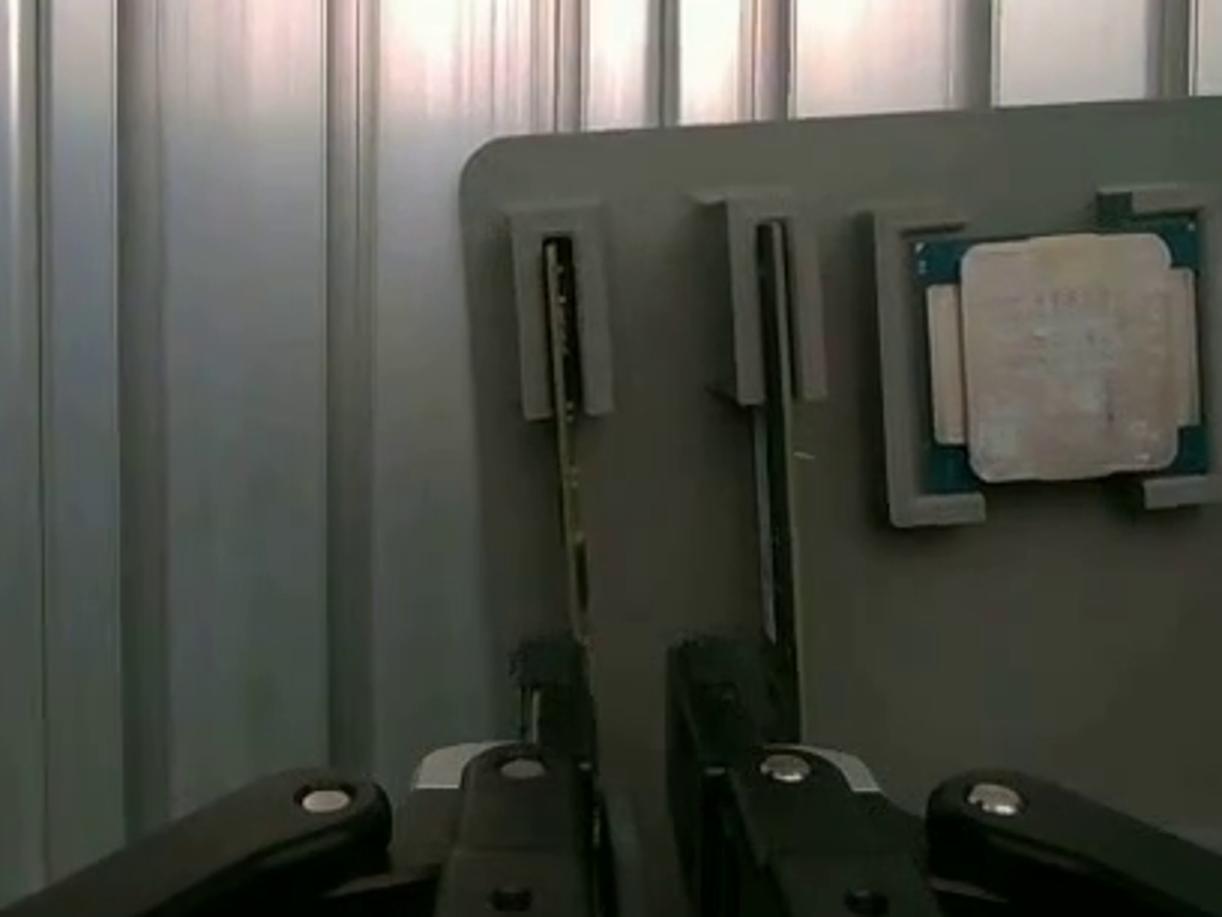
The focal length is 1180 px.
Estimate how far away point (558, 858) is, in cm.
9.1
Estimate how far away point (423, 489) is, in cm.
22.5
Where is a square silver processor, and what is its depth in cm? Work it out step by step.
Position in the image: (1064, 355)
Endpoints: (933, 364), (1196, 351)
Size in pixels = √((1196 - 933)² + (364 - 351)²) = 263 px
Physical size ≈ 4.8 cm
Depth = focal length · physical size / size in pixels = 1180 · 4.8 / 263 = 21.5 cm
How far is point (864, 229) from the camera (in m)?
0.216
